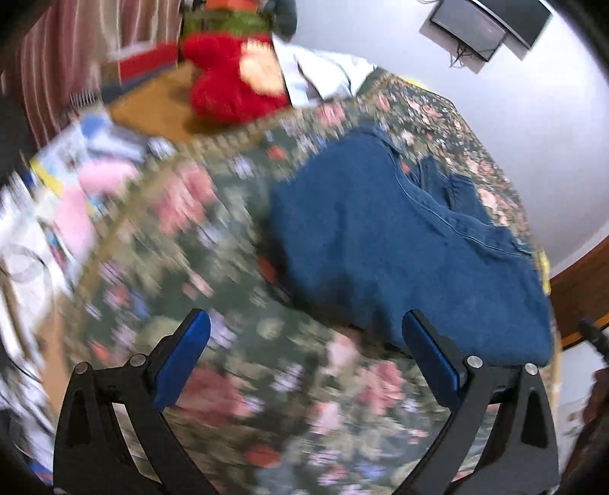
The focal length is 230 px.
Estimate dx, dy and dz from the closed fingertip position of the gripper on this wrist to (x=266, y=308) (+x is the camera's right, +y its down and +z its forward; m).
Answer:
(-0.030, 0.015, 0.042)

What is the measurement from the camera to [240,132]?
272 millimetres

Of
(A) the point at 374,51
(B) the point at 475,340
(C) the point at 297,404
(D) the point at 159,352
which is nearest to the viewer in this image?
(D) the point at 159,352

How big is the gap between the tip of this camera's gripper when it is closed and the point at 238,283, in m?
0.059

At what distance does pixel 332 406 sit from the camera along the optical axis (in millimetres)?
183

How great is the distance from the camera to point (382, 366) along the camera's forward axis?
214 mm

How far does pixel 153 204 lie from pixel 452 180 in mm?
398

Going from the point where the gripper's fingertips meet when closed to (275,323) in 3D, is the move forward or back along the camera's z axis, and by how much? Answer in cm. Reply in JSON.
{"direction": "forward", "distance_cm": 4.4}

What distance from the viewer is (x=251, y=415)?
15.3cm

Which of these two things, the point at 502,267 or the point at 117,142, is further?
the point at 117,142

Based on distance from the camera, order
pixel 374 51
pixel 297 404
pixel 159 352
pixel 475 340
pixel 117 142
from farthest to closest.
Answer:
pixel 374 51
pixel 117 142
pixel 475 340
pixel 297 404
pixel 159 352

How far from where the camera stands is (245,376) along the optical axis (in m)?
0.157

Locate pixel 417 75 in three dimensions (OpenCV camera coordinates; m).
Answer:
(0.683, -1.032, 1.023)

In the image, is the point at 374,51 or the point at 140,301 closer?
the point at 140,301

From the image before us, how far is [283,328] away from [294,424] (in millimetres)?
98

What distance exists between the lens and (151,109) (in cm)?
32.8

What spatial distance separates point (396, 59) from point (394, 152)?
1.343 metres

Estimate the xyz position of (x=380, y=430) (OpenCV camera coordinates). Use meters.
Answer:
(0.076, 0.187, 0.170)

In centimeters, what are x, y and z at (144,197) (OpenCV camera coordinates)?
(-13.4, -3.9, 15.8)

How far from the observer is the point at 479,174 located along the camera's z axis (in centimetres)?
54.3

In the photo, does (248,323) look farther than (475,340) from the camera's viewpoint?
No

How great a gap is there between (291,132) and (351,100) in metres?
0.281

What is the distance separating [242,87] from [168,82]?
24.9cm

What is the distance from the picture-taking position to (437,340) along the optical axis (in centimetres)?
7.5

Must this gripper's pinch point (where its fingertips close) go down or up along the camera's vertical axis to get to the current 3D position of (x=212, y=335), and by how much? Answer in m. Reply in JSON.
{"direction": "down", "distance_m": 0.031}

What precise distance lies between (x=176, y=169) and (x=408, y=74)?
1.509 m

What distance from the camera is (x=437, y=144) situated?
495 millimetres
